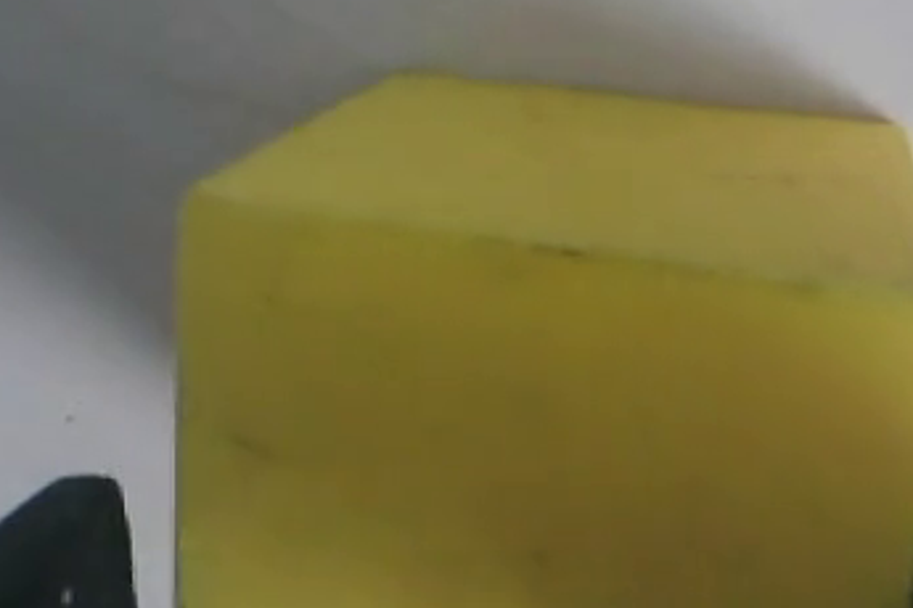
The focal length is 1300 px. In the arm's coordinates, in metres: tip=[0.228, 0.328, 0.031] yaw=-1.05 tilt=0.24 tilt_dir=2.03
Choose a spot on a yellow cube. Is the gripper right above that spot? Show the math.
Yellow cube: at (567, 374)
Going straight down, the gripper lands at: (518, 567)
Offset right in the image ≈ 0.005 m
Offset up in the image ≈ 0.027 m
Image right, in the arm's axes = (cos(yaw), sin(yaw)) = (cos(-1.05), sin(-1.05)) = (0.498, -0.867)
Image up, in the arm's axes = (-sin(yaw), cos(yaw)) = (0.867, 0.498)
Move = offset right × image right + offset up × image up = 0.005 × (0.498, -0.867) + 0.027 × (0.867, 0.498) = (0.026, 0.009) m
Goal = tip + move = (0.228, 0.328) + (0.026, 0.009) = (0.254, 0.337) m
Distance to move = √(0.026² + 0.009²) = 0.028 m
Lined up (within 0.02 m)? 0.028 ≥ 0.02, so no
